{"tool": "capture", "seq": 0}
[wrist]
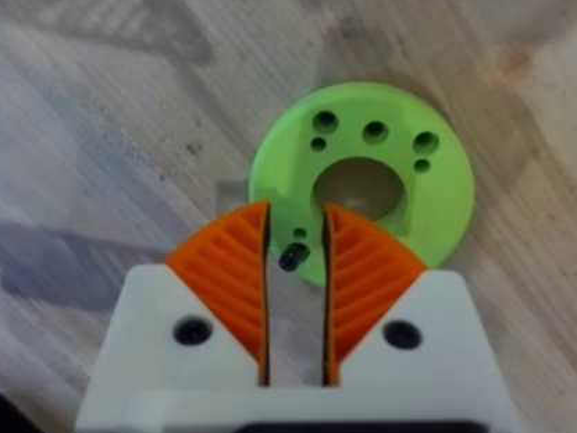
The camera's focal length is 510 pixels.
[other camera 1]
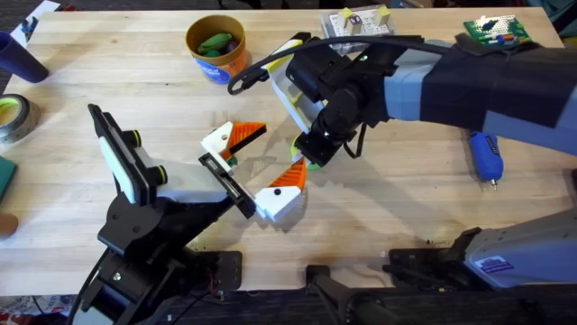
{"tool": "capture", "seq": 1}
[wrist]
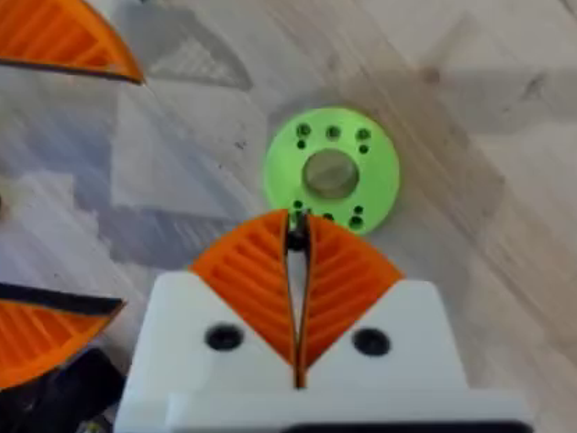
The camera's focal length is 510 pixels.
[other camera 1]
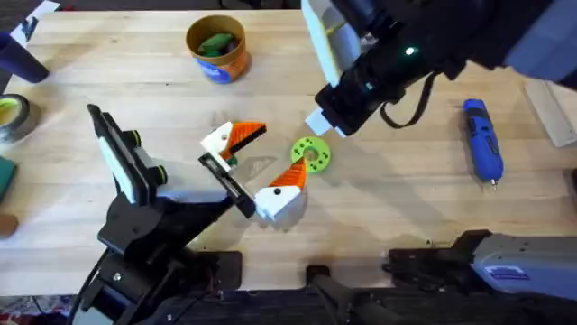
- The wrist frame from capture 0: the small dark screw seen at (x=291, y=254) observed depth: 7.9 inches.
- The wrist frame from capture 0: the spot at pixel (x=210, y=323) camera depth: 5.6 inches.
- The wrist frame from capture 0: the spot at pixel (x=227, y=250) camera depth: 6.8 inches.
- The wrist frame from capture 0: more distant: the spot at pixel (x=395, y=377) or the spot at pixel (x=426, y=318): The spot at pixel (x=426, y=318).
